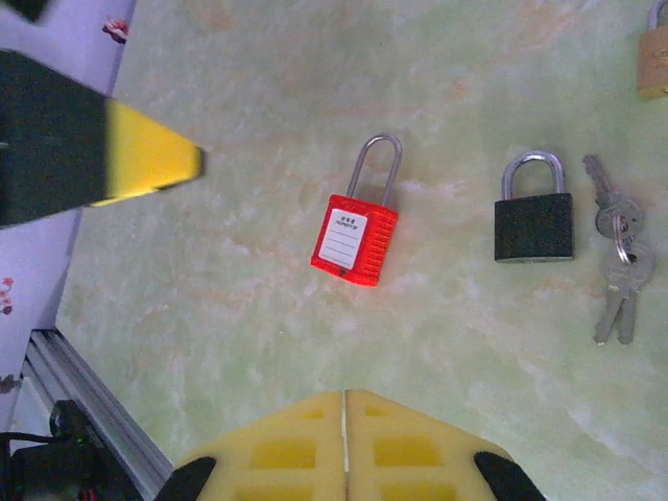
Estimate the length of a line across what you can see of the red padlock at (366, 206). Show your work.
True size ≈ 4.0 cm
Endpoints: (333, 196), (397, 216)
Size in pixels = sqrt((397 - 333)^2 + (216 - 196)^2) = 67 px
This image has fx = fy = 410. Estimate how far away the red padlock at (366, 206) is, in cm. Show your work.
Depth = focal length * true size / size in pixels = 410 * 4.0 / 67 = 24.5 cm
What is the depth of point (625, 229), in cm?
16.1
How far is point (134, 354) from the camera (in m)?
0.41
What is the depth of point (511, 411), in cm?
17.9
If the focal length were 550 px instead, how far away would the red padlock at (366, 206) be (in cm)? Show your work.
Depth = focal length * true size / size in pixels = 550 * 4.0 / 67 = 32.8 cm
